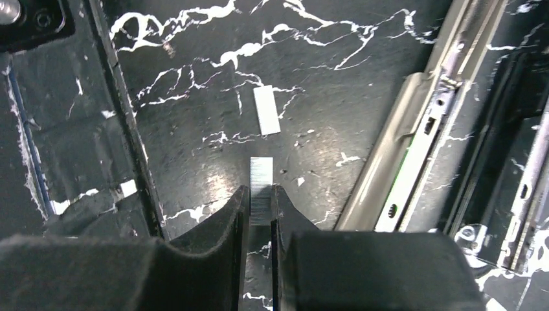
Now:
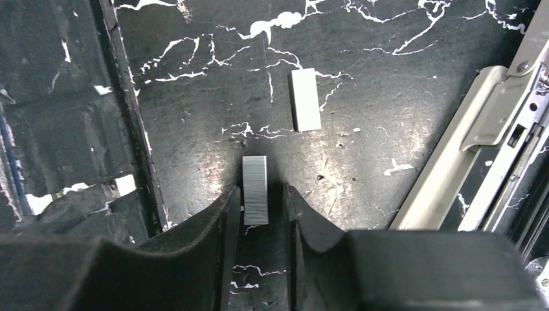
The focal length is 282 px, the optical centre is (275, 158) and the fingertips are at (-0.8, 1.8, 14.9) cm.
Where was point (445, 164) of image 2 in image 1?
[384, 153]
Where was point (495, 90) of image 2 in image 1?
[416, 91]
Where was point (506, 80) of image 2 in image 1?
[422, 83]
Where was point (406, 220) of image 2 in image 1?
[355, 201]
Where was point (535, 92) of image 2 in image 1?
[439, 91]
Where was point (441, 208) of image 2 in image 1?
[383, 188]
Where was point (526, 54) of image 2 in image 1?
[432, 63]
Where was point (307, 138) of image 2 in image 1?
[271, 140]
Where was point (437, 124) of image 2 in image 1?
[377, 121]
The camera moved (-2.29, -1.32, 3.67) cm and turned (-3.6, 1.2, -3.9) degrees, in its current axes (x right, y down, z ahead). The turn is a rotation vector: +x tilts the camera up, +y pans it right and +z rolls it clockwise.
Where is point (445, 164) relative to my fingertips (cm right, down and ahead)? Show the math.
Same point in image 1: (384, 153)
Lens distortion: small
Without the rotation = (384, 153) rotated by (3.6, -1.2, 3.9) degrees = (378, 143)
Disparity in x = 378 − 445 = -67 px
Pixels from centre = 378 − 275 = 103 px
Depth = (focal length × move right − pixels from centre × move ahead) / disparity = (282 × (-2.29) − 103 × 3.67) / (-67) = (-645.78 − 378.01) / (-67) = -1023.79 / (-67) = 15.3 cm
Right of the camera ≈ 9.4 cm
Down from the camera ≈ 0.4 cm
From the fingertips = (right, down, depth) − fingertips = (9.4, 0.4, 15.3) − (-0.8, 1.8, 14.9) = (10.2, -1.4, 0.4) cm
If I closed now, would that point be between the fingertips? no
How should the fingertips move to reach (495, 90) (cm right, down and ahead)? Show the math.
Same point in image 1: (416, 91)
Lens distortion: small
Without the rotation = (416, 91) rotated by (3.6, -1.2, 3.9) degrees = (416, 82)
Disparity in x = 416 − 495 = -79 px
Pixels from centre = 416 − 275 = 141 px
Depth = (focal length × move right − pixels from centre × move ahead) / disparity = (282 × (-2.29) − 141 × 3.67) / (-79) = (-645.78 − 517.47) / (-79) = -1163.25 / (-79) = 14.7 cm
Right of the camera ≈ 11.7 cm
Down from the camera ≈ -3.6 cm
From the fingertips = (right, down, depth) − fingertips = (11.7, -3.6, 14.7) − (-0.8, 1.8, 14.9) = (12.5, -5.4, -0.2) cm
If I closed now, would that point be between the fingertips? no
